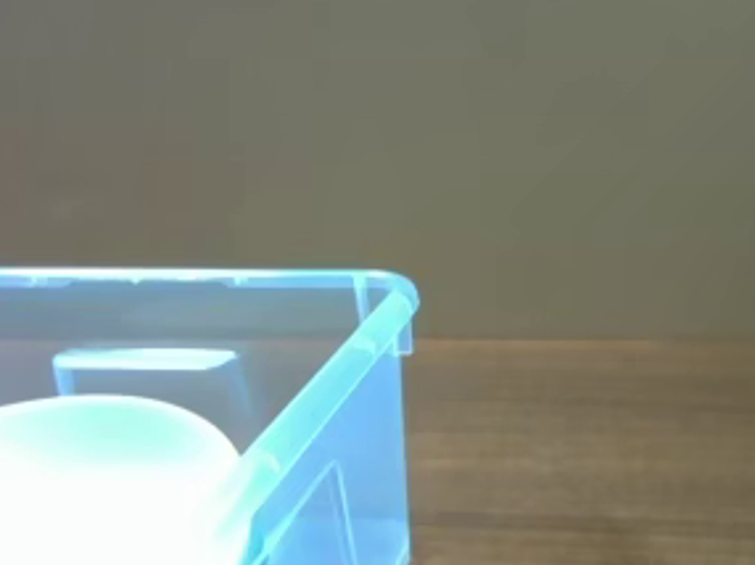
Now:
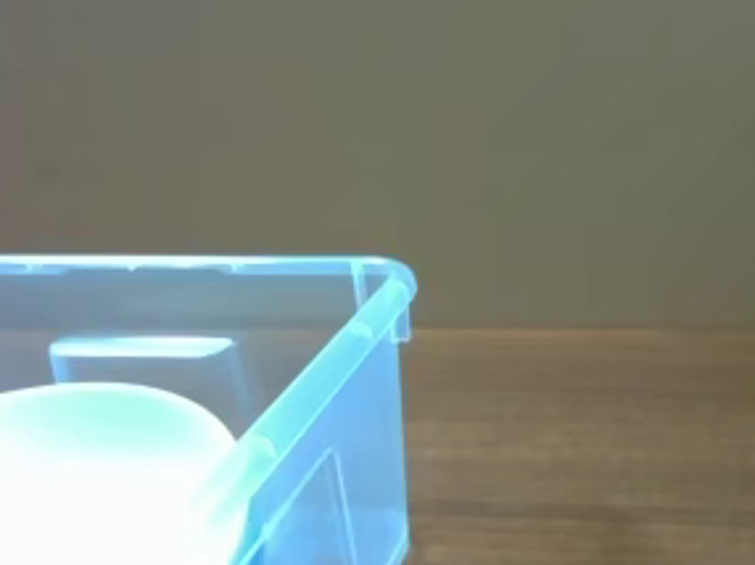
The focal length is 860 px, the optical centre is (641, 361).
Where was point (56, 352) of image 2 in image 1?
[60, 364]
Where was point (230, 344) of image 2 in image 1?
[234, 357]
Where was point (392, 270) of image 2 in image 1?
[394, 284]
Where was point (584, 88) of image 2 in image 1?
[585, 101]
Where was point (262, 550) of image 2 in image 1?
[265, 563]
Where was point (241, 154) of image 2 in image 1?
[244, 166]
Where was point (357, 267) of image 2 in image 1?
[360, 281]
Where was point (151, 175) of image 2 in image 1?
[155, 187]
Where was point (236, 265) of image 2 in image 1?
[239, 278]
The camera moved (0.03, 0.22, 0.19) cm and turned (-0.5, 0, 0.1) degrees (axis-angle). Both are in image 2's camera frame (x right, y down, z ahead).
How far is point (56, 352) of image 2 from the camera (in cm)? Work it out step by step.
Match in image 1: (60, 364)
Lens distortion: small
Without the rotation = (60, 364) rotated by (0.5, 0, -0.1) degrees = (60, 358)
Disparity in y = 358 - 352 = 6 px, too small to triangulate
Estimated depth ≈ 39.5 cm
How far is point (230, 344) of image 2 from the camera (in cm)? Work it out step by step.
Match in image 1: (234, 357)
Lens distortion: small
Without the rotation = (234, 357) rotated by (0.5, 0, -0.1) degrees = (234, 350)
Disparity in y = 350 - 344 = 6 px, too small to triangulate
Estimated depth ≈ 39.2 cm
